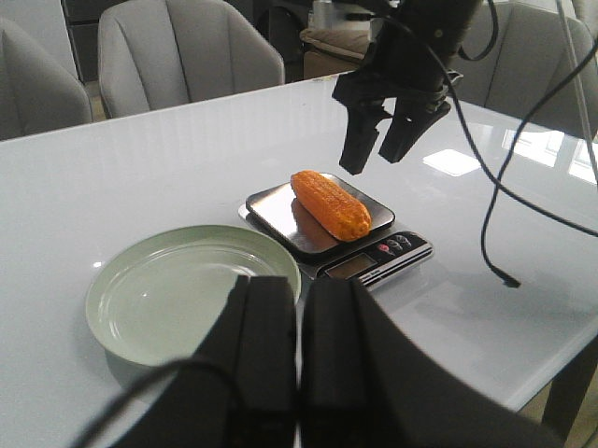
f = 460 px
Prompt: what depth is the spot at pixel 207,223 at
Response: Roughly 58 centimeters

Prompt: From where the camera sits, does the spot at pixel 435,108 lie nearer than the spot at pixel 514,65?
Response: Yes

Prompt: Give me the range from the camera to the spot at pixel 558,344.
Response: Roughly 43 centimeters

Prompt: Depth check: which is nearer the camera, the spot at pixel 124,36 or the spot at pixel 326,235?
Response: The spot at pixel 326,235

Prompt: Say the depth of the spot at pixel 307,357.
Response: Roughly 9 centimeters

Prompt: The spot at pixel 326,235 to the spot at pixel 514,65, how far?
Response: Roughly 86 centimeters

Prompt: how far is the spot at pixel 435,108 from the spot at pixel 307,357 in real life
Response: Roughly 36 centimeters

